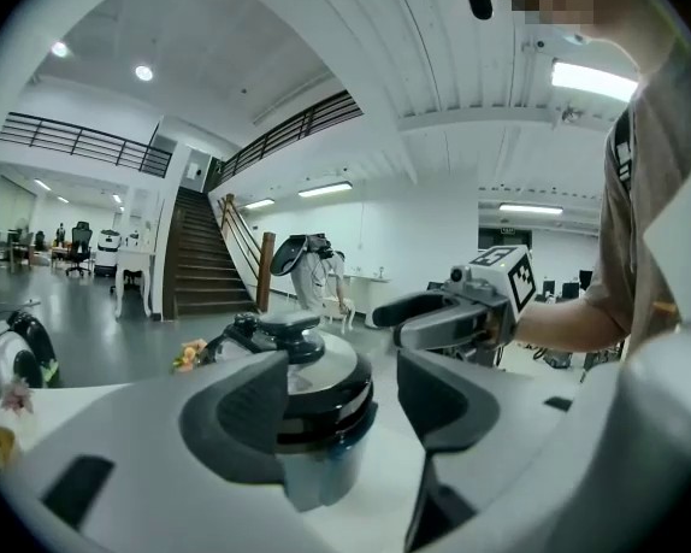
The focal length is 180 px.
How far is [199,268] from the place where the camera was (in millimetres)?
2496

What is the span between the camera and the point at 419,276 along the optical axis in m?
2.735

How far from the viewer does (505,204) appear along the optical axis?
2.302 metres

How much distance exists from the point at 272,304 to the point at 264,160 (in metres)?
2.812

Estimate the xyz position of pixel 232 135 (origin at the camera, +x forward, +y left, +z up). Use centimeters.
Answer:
(453.2, 384.2, 476.9)

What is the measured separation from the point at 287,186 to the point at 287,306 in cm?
266.7

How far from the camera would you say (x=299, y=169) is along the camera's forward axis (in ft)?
9.088

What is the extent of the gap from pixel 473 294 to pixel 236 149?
7.920 m

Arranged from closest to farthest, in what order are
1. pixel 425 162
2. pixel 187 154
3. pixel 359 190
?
pixel 187 154 < pixel 425 162 < pixel 359 190

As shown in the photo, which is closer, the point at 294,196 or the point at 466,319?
the point at 466,319

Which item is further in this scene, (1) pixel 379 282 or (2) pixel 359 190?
(2) pixel 359 190

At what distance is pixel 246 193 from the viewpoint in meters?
3.929

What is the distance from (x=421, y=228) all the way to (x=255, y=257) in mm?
2824

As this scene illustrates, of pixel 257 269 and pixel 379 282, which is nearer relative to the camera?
pixel 379 282

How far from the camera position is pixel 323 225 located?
12.050 ft

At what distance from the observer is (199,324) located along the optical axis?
173.7 cm

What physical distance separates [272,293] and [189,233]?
89.89 inches

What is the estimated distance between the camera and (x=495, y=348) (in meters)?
0.155

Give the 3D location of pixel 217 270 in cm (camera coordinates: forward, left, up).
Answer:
(275.1, 222.3, 8.2)

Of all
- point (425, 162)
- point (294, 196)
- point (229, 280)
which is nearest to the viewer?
point (425, 162)

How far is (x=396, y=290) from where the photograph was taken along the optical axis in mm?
2905

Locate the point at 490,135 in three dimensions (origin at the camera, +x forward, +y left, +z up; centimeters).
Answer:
(145.1, -174.3, 164.3)

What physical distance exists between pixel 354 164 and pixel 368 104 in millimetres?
1477
